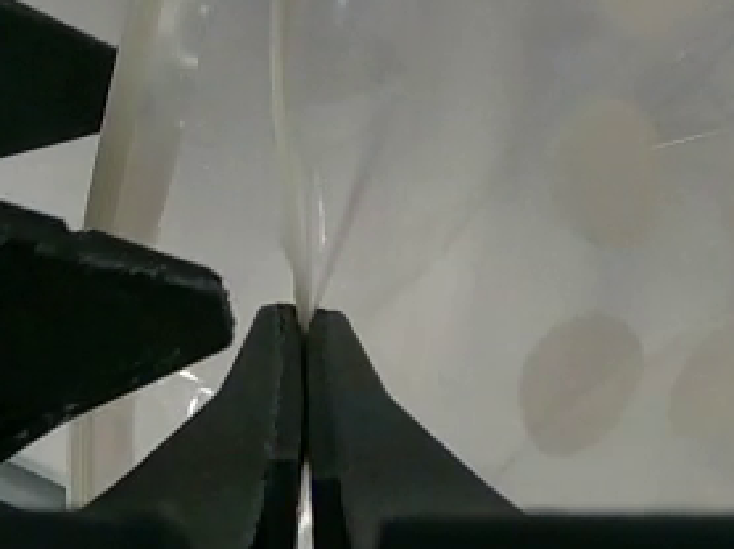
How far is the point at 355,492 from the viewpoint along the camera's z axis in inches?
3.30

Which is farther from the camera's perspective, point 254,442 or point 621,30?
point 621,30

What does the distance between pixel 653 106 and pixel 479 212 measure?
5.4cm

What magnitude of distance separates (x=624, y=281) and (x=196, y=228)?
0.427 feet

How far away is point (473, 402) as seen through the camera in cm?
29.7

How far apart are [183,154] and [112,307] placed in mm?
184

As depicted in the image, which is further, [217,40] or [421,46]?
[217,40]

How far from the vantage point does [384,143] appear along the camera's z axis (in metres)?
0.293

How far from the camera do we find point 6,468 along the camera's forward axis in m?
0.384

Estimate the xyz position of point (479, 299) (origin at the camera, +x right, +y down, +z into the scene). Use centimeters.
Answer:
(3.1, 0.7, 29.1)

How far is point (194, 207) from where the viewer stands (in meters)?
0.321

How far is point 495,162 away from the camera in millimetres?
282

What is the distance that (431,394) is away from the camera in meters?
0.301

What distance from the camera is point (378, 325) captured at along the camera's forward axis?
30.2cm

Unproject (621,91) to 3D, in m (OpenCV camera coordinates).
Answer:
(0.065, -0.047, 0.266)

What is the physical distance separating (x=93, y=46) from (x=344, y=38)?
0.103 metres

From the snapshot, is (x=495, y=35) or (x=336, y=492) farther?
(x=495, y=35)

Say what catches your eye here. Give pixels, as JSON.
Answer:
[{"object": "pale zipper", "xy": [165, 14]}]
